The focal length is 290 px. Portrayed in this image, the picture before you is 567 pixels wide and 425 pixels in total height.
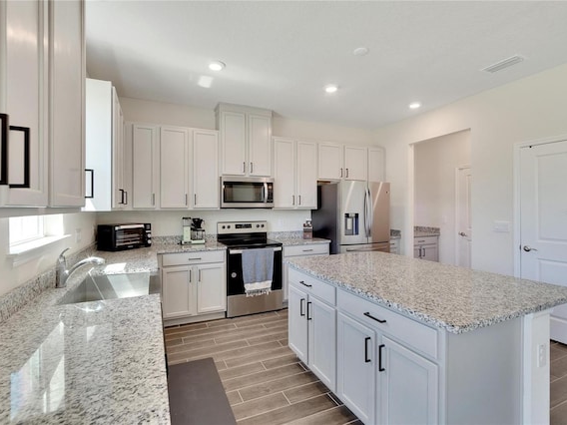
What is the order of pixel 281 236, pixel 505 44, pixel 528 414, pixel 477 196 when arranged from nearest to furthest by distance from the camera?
pixel 528 414 → pixel 505 44 → pixel 477 196 → pixel 281 236

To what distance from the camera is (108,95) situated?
2.26m

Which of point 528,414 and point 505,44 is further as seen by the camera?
point 505,44

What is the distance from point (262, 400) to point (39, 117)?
6.71 ft

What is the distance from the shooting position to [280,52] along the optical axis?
247 centimetres

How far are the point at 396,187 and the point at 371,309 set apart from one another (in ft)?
11.2

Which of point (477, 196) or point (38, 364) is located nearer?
point (38, 364)

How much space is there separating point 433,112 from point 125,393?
4464 mm

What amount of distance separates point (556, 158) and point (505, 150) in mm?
458

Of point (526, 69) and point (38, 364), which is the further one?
point (526, 69)

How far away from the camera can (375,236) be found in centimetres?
414

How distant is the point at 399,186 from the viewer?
14.7 ft

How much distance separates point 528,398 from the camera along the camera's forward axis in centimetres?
140

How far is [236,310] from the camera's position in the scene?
11.4 feet

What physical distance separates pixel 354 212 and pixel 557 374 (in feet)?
8.05

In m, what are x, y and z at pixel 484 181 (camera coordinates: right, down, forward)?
(2.36, -0.37, 3.37)

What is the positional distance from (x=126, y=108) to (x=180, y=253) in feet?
6.37

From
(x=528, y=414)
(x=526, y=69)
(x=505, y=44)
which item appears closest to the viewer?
(x=528, y=414)

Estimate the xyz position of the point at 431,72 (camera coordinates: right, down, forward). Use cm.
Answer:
(147, -139, 284)

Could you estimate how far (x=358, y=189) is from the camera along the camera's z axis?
4023 millimetres

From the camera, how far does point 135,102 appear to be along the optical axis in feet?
11.7

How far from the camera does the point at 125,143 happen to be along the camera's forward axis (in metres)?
3.20

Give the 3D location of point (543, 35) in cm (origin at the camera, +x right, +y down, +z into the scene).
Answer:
(203, -139, 225)
